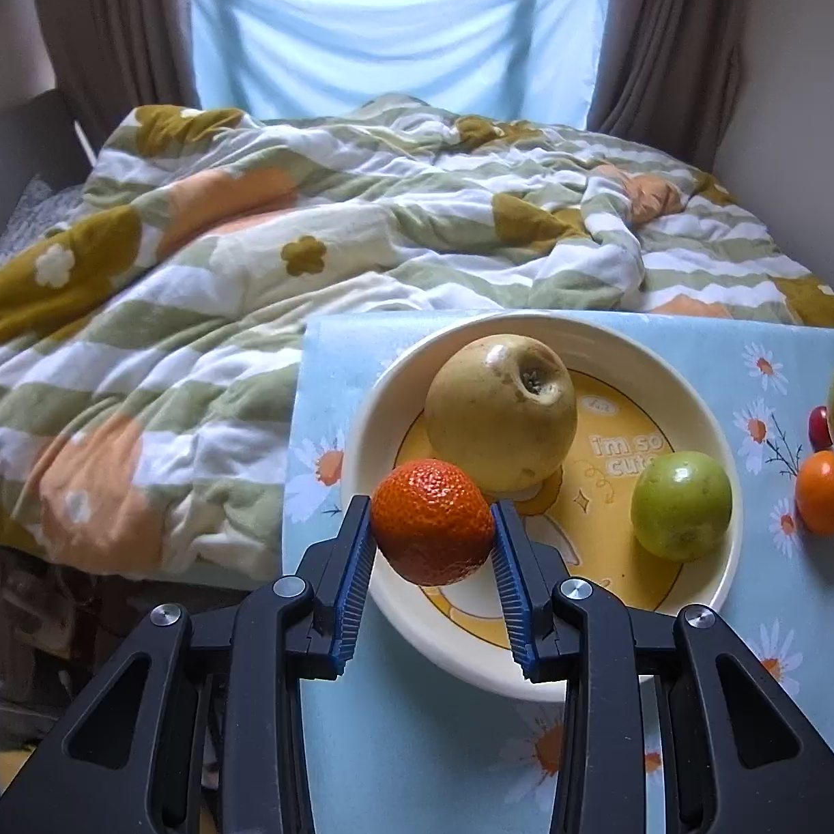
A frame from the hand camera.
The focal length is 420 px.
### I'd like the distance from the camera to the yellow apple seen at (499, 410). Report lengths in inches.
About 6.5 in.

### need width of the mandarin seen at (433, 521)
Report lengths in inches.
About 1.2 in.

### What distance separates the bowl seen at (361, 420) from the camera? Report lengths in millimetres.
About 191 mm.

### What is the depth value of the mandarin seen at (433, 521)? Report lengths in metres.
About 0.100 m.

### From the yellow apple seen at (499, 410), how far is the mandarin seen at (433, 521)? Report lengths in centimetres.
About 7.4 cm.

